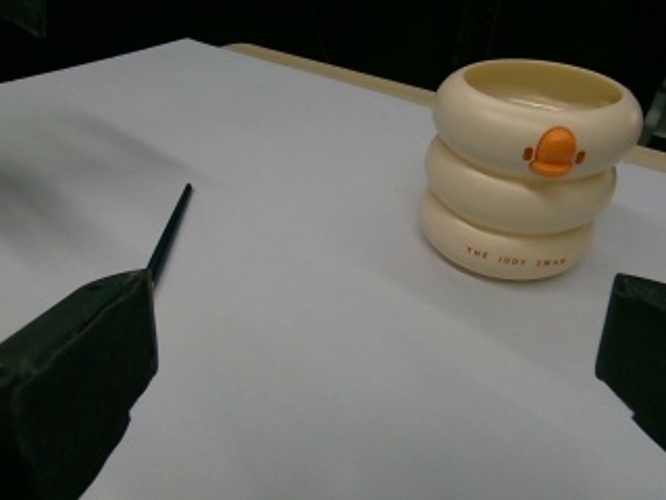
From this vantage point, how far off is the point at 579,332 (centimetres)? Reply in plain English.
About 22.8 centimeters.
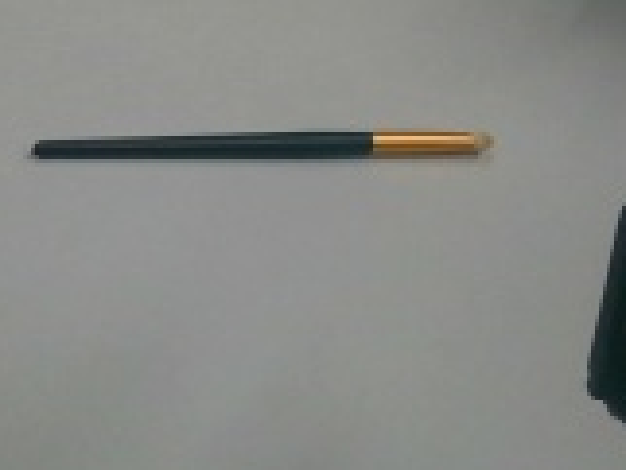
From this vantage point, how far off is the point at 425,468 (centimetres)? Reply in plain English.
About 21.4 centimeters.
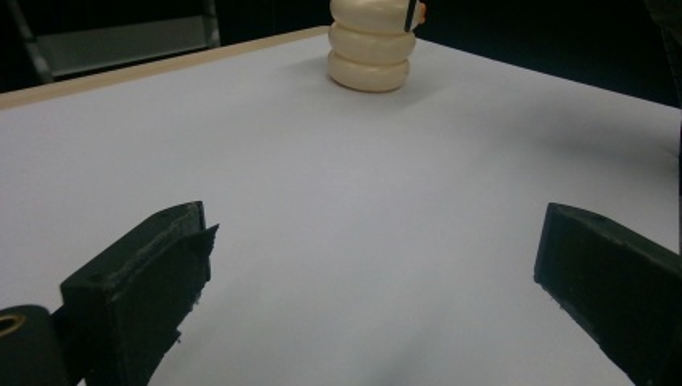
From this vantage point, how far off is the point at 16,155 (centimetres)? Reply in plain English.
About 26.3 centimeters.
